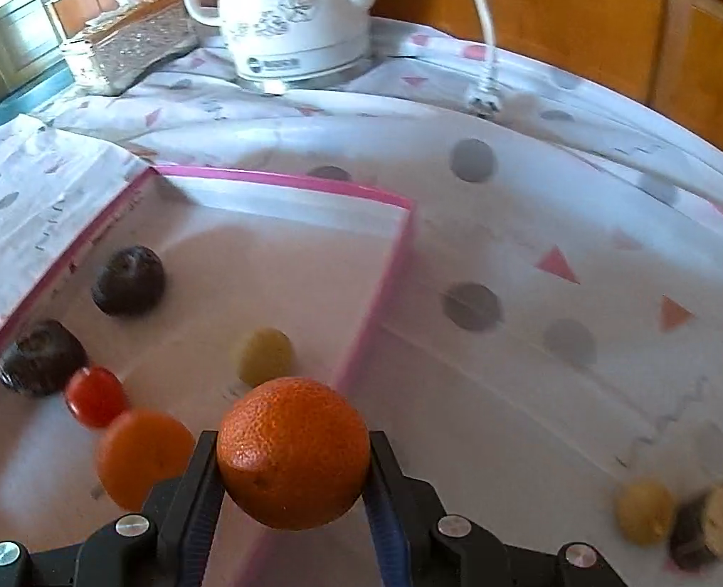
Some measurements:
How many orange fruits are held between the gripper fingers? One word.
One
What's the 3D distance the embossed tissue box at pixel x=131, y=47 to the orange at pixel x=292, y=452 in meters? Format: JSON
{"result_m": 0.583}
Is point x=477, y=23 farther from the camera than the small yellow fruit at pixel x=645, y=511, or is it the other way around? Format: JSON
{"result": "point x=477, y=23"}
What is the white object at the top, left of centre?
It is a white kettle with a printed design.
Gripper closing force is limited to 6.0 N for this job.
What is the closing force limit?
The closing force limit is 6.0 N.
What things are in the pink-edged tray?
The tray holds dark wrinkled items, a small shiny red fruit, an orange fruit and a small yellowish fruit.
